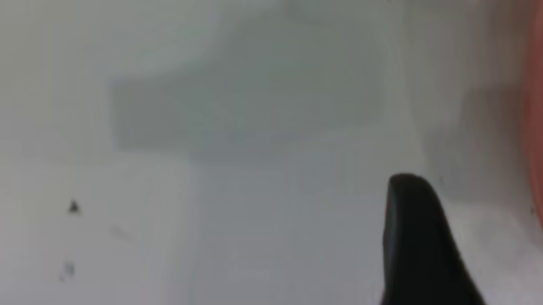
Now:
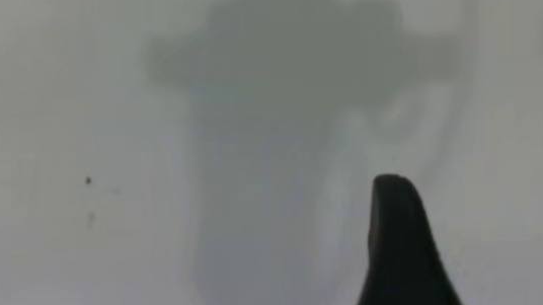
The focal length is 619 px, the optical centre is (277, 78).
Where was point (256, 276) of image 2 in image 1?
out of view
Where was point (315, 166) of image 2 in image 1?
[494, 253]
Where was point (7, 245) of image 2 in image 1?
out of view
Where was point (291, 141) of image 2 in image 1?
[465, 202]
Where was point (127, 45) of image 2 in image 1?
out of view
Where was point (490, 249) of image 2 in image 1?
out of view
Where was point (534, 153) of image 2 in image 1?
out of view
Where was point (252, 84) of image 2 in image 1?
[426, 89]
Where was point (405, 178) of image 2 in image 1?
on the gripper
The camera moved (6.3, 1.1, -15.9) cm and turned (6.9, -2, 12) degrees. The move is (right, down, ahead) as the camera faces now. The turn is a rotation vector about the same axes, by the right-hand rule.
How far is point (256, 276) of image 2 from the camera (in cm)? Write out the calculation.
Same point in image 1: out of view, so can't triangulate
Depth ~ 35.2 cm
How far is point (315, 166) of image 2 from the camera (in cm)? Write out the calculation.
Same point in image 1: (494, 253)
Lens distortion: small
With the camera's turn undone = (494, 253) rotated by (-6.9, 2, -12) degrees = (569, 284)
Disparity in x = 569 - 315 = 254 px
Pixels from centre = 569 - 277 = 292 px
Depth = (focal length * move right - pixels from centre * move ahead) / disparity = (619 * 6.3 - 292 * (-15.9)) / 254 = (3899.7 - (-4642.8)) / 254 = 8542.5 / 254 = 33.6 cm
